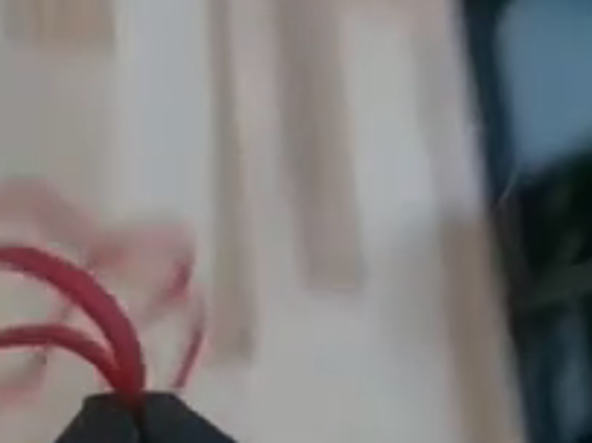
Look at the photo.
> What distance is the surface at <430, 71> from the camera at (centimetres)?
38.1 cm.
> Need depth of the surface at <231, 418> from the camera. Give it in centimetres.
28.5 cm.
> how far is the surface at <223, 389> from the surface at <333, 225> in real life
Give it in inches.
2.9 in.
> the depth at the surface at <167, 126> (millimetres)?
311 mm.
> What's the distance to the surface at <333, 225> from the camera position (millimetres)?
331 mm.
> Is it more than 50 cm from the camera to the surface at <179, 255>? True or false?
False.
